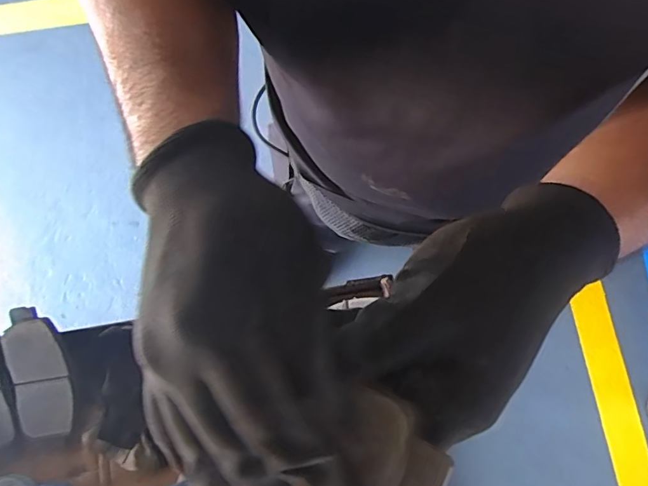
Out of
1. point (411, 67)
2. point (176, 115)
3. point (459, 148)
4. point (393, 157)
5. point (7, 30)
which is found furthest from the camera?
point (7, 30)

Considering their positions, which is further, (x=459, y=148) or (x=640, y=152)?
(x=459, y=148)

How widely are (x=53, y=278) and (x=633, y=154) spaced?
150.9 centimetres

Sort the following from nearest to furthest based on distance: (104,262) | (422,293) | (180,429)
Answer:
1. (422,293)
2. (180,429)
3. (104,262)

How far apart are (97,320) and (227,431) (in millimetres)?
1316

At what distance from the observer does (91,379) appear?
47.9 cm

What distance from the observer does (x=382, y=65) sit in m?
0.255

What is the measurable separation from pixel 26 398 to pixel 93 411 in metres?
0.063

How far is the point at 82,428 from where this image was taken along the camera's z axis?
48.9 cm

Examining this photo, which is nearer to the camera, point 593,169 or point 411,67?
point 593,169

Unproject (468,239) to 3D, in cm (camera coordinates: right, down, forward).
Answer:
(5.7, -0.1, 17.6)

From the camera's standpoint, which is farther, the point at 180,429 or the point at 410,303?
the point at 180,429

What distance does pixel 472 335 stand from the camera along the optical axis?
0.549ft

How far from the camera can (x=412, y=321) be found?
0.554 feet

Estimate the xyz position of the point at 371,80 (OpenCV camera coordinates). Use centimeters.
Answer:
(2.8, -9.4, 26.6)

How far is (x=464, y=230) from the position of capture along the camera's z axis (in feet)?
0.590

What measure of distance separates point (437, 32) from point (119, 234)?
1363 mm

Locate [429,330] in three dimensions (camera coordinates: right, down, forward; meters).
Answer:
(0.040, 0.033, 0.168)

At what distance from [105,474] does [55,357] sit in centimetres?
13.0

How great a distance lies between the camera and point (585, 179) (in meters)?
0.198

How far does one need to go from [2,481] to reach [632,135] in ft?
1.953

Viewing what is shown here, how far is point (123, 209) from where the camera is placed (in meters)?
1.434

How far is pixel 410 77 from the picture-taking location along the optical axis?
25.5 cm
